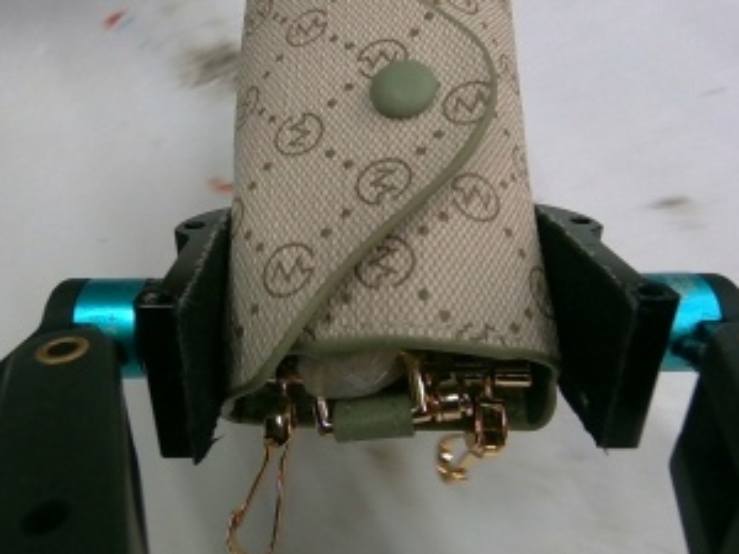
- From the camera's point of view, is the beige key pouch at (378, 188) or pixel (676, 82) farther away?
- pixel (676, 82)
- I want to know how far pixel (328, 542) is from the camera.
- about 4.5 inches
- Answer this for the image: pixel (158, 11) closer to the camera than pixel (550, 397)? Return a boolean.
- false
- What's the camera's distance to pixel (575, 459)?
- about 5.0 inches
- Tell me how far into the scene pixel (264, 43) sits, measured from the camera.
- about 4.1 inches
